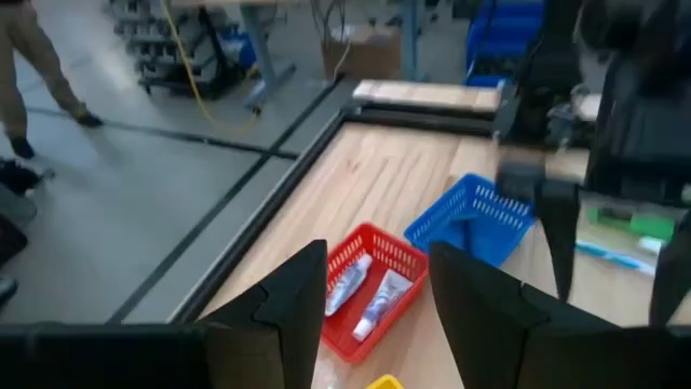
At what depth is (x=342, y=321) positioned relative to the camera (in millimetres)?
421

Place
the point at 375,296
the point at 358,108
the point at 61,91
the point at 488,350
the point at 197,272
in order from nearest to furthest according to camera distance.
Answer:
the point at 488,350, the point at 375,296, the point at 358,108, the point at 197,272, the point at 61,91

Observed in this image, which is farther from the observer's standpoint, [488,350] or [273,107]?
[273,107]

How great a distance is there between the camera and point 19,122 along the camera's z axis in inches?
95.97

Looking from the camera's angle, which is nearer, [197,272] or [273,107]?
[197,272]

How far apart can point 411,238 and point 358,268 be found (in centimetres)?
7.9

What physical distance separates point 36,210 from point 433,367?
266.7 cm

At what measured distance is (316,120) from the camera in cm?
239.7

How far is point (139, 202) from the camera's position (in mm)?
2022

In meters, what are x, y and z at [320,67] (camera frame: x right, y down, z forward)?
(-0.243, -1.113, 2.990)

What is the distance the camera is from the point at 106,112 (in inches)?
117.49

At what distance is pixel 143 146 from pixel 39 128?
50.52 inches

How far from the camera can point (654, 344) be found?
0.036 meters

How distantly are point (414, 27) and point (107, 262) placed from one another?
2171 millimetres

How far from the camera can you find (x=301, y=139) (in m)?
2.250

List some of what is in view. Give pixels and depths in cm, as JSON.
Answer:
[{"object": "red basket", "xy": [362, 292], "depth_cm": 44.6}]

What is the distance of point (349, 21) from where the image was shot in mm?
3086

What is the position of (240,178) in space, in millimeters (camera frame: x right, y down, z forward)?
(-632, -110, 2042)
